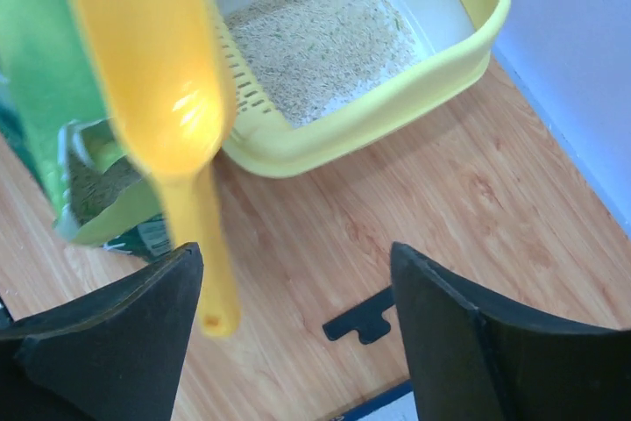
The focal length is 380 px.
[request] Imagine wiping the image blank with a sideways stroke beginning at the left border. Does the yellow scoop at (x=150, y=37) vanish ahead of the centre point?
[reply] yes
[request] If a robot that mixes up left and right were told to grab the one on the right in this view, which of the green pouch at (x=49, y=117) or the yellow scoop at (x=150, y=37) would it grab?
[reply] the green pouch
